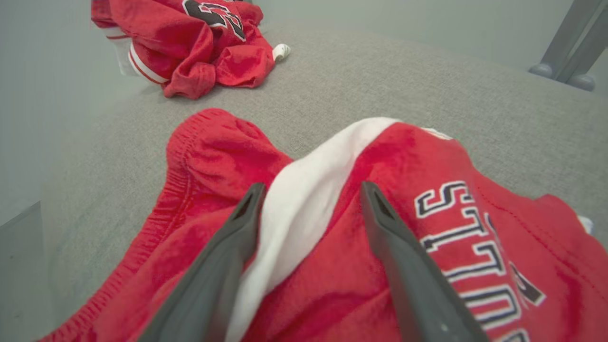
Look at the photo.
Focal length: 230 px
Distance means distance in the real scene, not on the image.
| est. distance the spot at pixel (241, 175) to the spot at pixel (366, 109) | 5.8 inches |
| closest to lens, the spot at pixel (366, 109) or the spot at pixel (361, 135) | The spot at pixel (361, 135) |
| camera depth of the spot at pixel (304, 215) | 3.8 inches |
